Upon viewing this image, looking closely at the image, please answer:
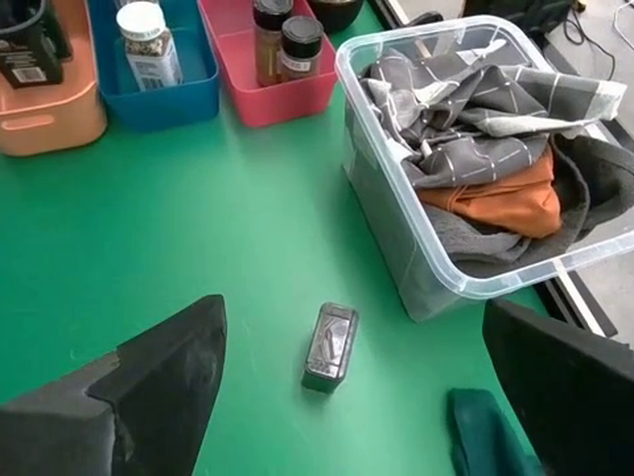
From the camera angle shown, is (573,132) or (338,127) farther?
(338,127)

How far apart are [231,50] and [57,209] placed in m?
0.301

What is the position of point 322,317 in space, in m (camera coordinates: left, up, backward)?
(-0.005, -0.063, -0.337)

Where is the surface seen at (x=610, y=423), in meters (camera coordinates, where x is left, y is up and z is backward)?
(-0.046, -0.029, -0.067)

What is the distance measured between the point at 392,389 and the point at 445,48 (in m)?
0.327

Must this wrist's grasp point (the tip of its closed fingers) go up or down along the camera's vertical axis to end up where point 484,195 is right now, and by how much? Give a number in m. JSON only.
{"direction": "up", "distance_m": 0.054}

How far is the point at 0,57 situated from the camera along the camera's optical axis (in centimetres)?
46.5

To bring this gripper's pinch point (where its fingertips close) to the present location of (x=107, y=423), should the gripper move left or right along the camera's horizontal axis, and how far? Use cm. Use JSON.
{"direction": "left", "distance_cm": 3.8}

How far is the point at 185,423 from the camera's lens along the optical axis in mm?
78

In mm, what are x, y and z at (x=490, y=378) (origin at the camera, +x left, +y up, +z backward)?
(-166, -135, -407)

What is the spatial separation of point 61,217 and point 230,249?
0.183 metres

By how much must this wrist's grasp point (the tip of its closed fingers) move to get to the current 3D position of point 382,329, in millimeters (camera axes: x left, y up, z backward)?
(-54, -71, -313)

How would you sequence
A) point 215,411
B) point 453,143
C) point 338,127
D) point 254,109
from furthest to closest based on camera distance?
point 338,127 → point 254,109 → point 215,411 → point 453,143

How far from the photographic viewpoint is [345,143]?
467 millimetres

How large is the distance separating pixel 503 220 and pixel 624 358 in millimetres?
282

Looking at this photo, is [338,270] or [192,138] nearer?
[338,270]

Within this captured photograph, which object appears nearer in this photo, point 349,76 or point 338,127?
point 349,76

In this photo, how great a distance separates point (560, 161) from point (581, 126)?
0.111 ft

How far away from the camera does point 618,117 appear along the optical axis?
74.57 inches

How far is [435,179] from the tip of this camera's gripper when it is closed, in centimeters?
24.8

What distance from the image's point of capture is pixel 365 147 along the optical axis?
404 millimetres

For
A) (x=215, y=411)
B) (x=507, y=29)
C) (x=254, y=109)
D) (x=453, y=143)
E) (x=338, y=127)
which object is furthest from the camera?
(x=338, y=127)

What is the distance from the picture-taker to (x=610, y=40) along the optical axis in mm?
2145

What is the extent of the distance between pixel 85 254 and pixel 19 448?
1.462 ft

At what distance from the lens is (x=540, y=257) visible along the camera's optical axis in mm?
341

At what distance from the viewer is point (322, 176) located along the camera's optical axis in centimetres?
50.2

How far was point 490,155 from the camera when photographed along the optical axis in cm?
33.5
